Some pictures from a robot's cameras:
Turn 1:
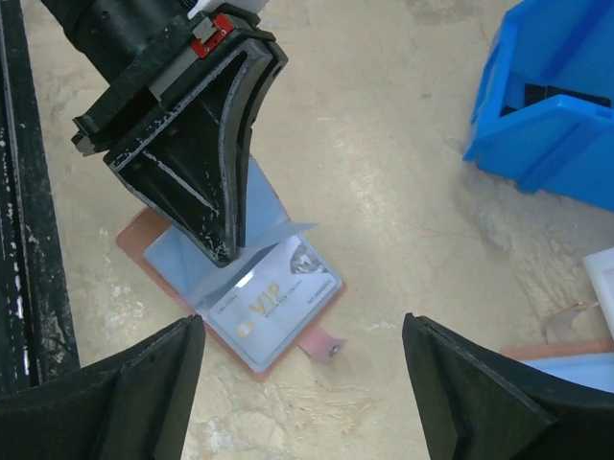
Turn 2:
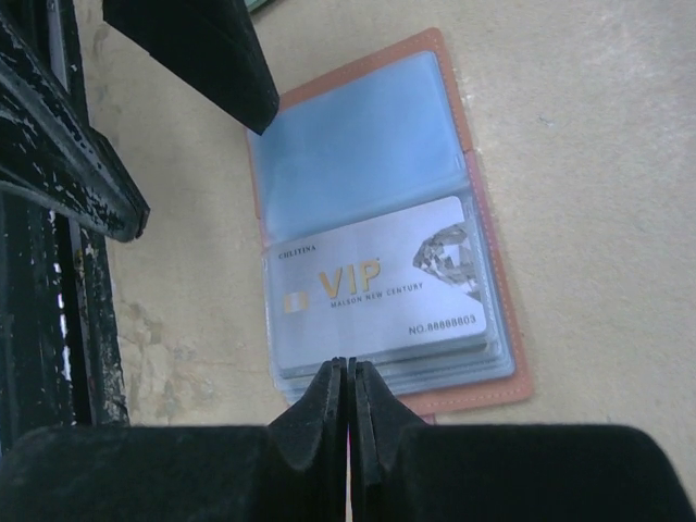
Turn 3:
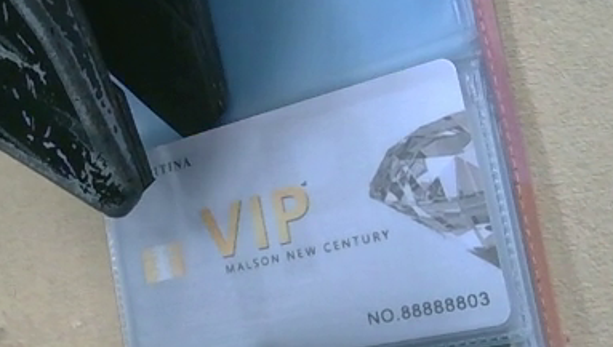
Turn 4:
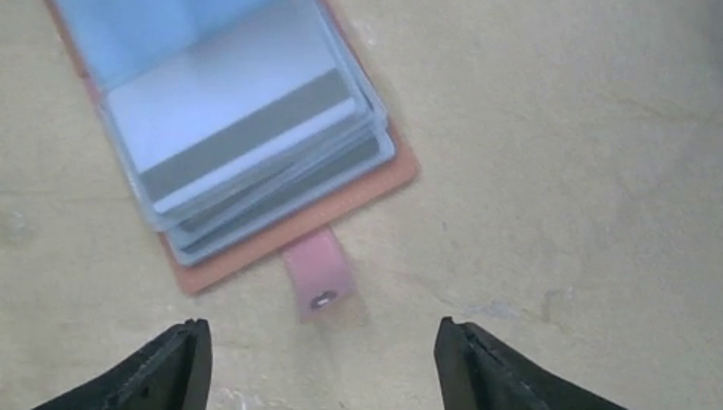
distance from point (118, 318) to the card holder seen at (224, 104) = 9.9cm
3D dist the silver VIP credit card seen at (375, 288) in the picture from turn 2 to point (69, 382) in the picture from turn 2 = 19.5cm
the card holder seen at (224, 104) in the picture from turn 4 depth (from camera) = 25.4cm
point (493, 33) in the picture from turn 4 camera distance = 26.6cm
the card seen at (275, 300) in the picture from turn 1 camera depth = 30.7cm
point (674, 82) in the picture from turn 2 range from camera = 17.4cm
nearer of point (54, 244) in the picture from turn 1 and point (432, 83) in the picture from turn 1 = point (54, 244) in the picture from turn 1
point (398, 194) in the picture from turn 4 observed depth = 26.7cm
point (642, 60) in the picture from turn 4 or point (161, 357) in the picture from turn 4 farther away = point (642, 60) in the picture from turn 4
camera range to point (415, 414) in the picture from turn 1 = 30.9cm
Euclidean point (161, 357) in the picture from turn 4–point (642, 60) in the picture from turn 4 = 21.9cm
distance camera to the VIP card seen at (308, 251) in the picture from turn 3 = 14.9cm
